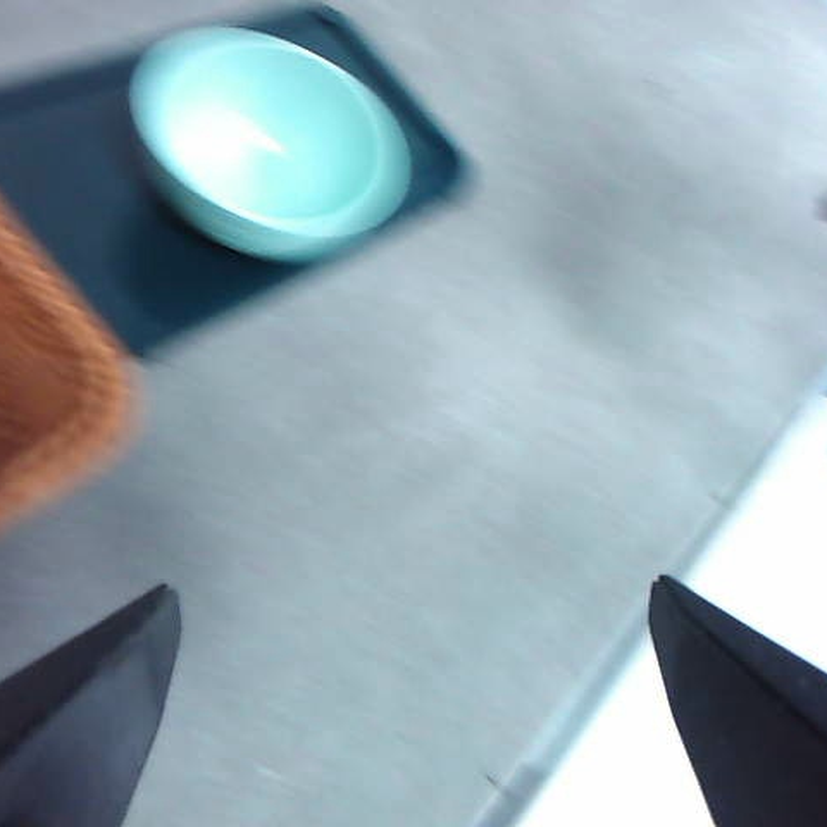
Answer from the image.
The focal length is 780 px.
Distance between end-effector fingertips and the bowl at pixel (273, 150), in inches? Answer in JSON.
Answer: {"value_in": 14.3}
